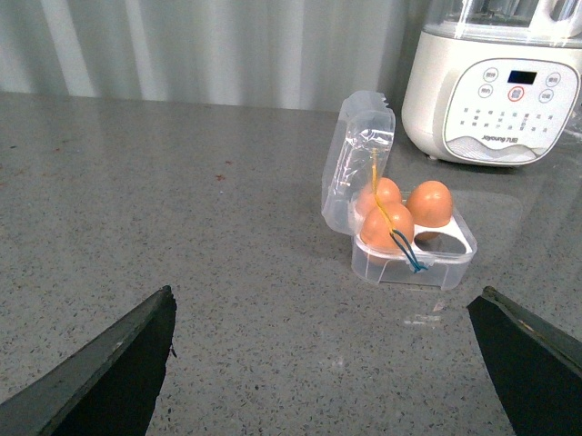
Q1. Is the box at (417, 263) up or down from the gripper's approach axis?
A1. To aim directly at the box at (417, 263), the end effector must shift, in its own frame, down.

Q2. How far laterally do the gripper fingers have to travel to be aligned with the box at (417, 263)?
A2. Roughly 8.8 centimetres to the right for the box at (417, 263).

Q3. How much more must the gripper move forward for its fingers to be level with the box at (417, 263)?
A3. I'd say 14.4 centimetres.

